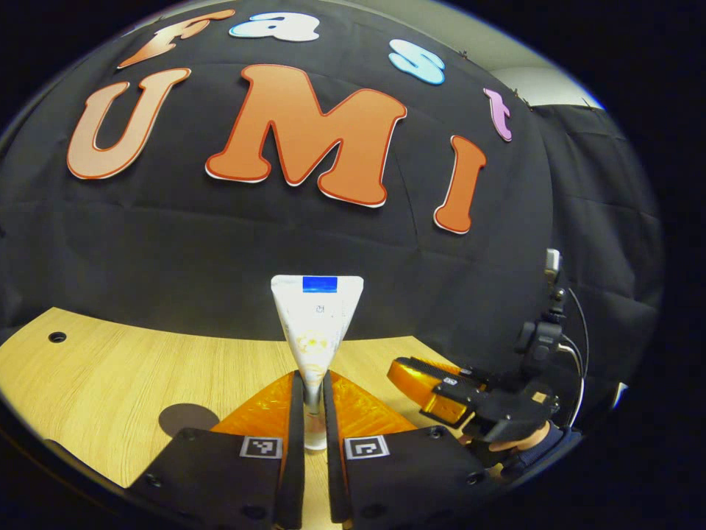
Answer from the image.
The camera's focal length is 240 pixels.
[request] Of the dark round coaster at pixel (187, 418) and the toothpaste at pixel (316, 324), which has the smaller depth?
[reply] the toothpaste
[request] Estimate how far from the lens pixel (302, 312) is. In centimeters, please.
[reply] 12.6cm
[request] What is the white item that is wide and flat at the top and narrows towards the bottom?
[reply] A squeeze tube
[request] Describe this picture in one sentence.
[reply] A black and orange gripper holds a white tube over a light wooden table, with a second gripper to the right and big colourful letters on a black backdrop behind.
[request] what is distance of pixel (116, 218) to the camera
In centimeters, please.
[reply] 29.1cm
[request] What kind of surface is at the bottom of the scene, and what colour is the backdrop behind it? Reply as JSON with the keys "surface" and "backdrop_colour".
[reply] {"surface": "light wood-look table", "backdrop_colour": "black"}
